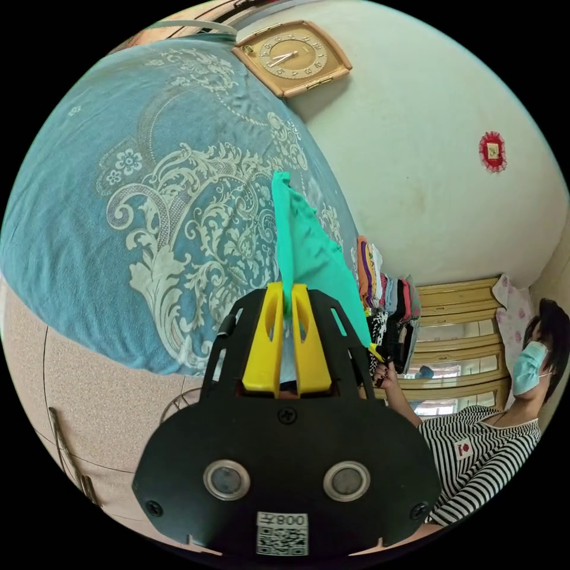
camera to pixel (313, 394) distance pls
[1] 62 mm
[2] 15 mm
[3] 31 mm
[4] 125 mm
1
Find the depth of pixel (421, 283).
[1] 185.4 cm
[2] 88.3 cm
1
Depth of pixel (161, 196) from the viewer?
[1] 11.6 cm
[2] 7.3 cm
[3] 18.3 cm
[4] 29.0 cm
3
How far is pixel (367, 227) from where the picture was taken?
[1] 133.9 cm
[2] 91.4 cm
1
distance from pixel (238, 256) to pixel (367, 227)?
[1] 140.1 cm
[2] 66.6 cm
1
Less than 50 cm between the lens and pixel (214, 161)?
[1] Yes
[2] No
1
